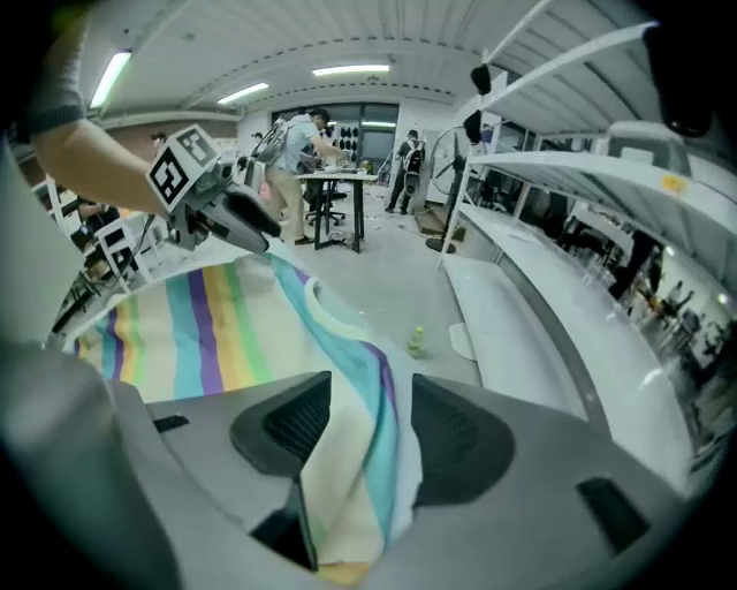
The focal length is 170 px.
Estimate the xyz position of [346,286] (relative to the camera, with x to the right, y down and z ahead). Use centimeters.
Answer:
(-20.0, -4.5, 135.7)

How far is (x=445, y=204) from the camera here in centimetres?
370.5

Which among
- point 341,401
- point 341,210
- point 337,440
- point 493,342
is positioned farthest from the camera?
point 341,210

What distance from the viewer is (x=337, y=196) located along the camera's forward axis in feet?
7.414

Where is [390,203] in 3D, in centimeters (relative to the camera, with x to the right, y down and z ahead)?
(39.4, -179.8, 329.9)

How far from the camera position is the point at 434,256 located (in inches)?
75.34

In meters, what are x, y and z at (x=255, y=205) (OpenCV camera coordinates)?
(-0.187, -0.139, 0.233)

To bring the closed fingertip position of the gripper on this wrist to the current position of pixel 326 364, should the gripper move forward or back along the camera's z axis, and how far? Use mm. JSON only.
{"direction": "forward", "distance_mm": 44}

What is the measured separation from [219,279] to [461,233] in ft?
9.398

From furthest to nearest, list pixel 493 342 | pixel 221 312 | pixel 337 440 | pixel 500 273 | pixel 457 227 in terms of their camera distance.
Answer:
pixel 457 227 → pixel 500 273 → pixel 493 342 → pixel 221 312 → pixel 337 440

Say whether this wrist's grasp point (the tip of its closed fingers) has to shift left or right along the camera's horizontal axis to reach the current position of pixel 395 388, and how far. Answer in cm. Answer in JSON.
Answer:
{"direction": "right", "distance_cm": 2.7}

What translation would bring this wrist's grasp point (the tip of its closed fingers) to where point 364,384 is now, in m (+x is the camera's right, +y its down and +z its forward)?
(0.001, 0.023, 0.028)

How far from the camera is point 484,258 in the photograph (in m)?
1.777

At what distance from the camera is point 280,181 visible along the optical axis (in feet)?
4.521

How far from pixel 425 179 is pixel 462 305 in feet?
11.889

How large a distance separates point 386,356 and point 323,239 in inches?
77.58

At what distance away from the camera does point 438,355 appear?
0.919m

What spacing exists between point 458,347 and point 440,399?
3.375 feet

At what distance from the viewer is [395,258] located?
1782mm

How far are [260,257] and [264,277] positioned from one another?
5.6cm

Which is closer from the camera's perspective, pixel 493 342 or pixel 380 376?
pixel 380 376

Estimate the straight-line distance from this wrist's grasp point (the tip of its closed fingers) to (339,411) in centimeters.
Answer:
4.5

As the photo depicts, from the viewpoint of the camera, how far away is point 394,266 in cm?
165.1

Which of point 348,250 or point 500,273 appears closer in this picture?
point 500,273

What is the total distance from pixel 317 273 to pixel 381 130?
4.297m

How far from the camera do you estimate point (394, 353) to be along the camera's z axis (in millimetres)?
165
